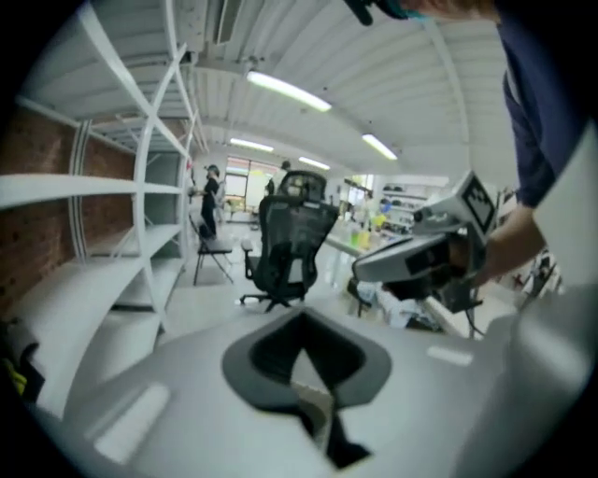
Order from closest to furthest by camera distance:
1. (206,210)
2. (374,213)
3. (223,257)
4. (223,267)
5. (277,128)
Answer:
(374,213) → (223,267) → (223,257) → (206,210) → (277,128)

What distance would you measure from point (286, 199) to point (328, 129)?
10.387 feet

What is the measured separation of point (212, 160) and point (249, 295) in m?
5.084

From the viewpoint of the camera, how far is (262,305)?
126.6 cm

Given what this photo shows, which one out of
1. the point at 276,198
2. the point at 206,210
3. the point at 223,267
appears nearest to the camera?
the point at 276,198

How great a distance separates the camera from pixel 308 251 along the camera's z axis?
98.1cm

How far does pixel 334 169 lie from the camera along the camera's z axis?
4.492 metres

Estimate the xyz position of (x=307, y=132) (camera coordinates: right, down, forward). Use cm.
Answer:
(18.3, -266.0, 301.1)

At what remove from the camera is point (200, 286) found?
1.327 m

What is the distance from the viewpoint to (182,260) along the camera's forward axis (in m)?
1.454

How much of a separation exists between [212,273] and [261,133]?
3457mm

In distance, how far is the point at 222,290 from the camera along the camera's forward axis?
1354mm

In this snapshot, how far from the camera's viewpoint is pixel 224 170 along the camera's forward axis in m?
4.394

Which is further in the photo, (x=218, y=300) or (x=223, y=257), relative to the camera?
(x=223, y=257)

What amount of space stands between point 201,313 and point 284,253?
0.942 m

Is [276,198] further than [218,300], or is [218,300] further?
[218,300]

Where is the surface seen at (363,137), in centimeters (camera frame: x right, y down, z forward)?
(120.4, -192.6, 220.7)

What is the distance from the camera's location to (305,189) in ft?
2.492

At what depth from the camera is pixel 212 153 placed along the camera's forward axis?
4021 mm

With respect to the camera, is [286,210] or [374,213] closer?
[286,210]

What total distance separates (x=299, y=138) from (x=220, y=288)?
398.8cm

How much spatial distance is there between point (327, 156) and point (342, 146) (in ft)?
2.038

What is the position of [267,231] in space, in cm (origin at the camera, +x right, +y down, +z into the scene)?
(-18.2, -3.8, 76.8)
